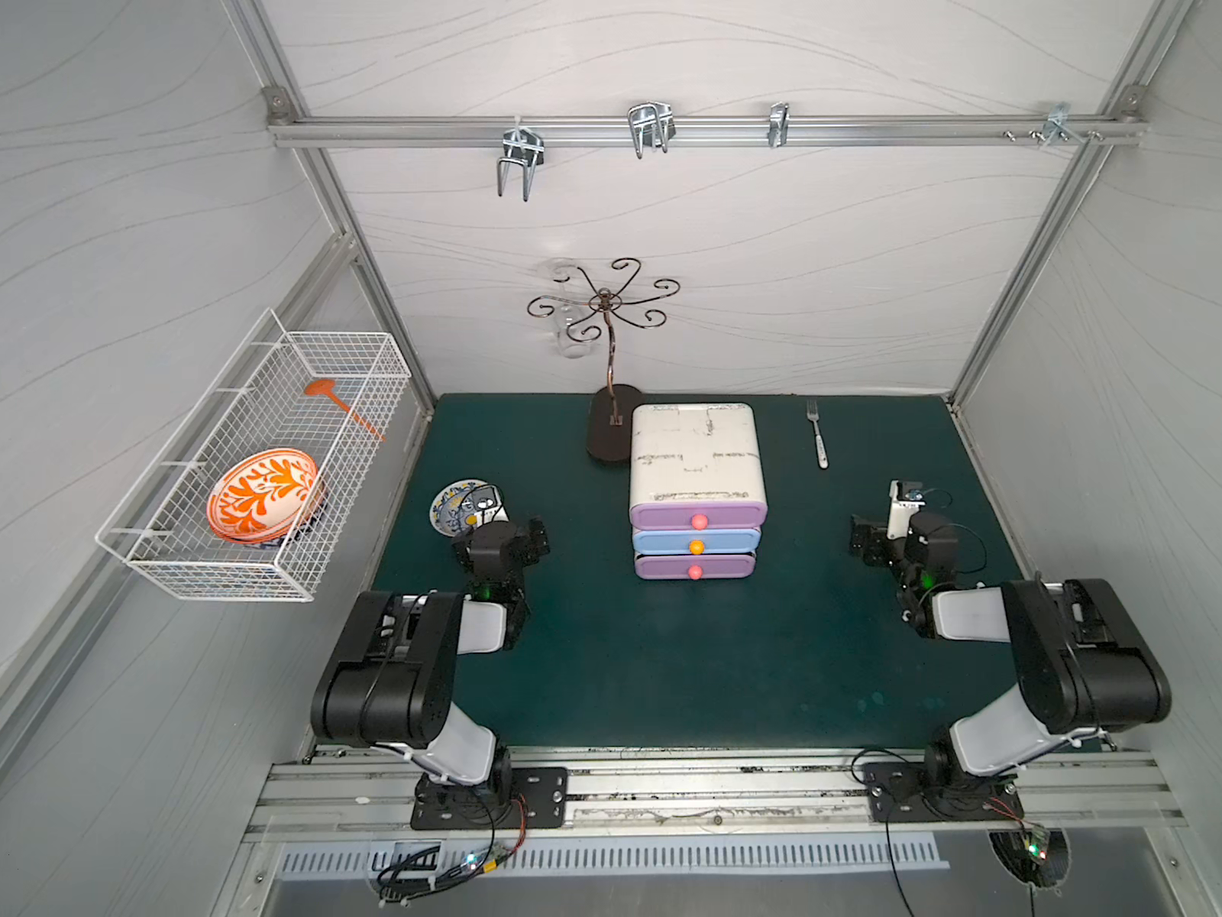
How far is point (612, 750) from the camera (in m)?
0.815
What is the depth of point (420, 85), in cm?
79.3
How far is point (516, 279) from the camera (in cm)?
102.1
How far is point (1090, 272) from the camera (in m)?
0.898
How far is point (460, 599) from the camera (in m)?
0.516
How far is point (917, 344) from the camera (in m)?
1.163
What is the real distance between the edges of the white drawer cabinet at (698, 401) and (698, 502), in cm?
17.8
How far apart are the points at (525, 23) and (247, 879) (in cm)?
114.9
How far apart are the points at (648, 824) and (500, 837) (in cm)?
19.0
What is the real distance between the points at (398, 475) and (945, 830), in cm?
110.7
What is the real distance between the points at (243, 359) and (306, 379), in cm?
8.9
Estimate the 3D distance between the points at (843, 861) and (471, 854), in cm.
46.8
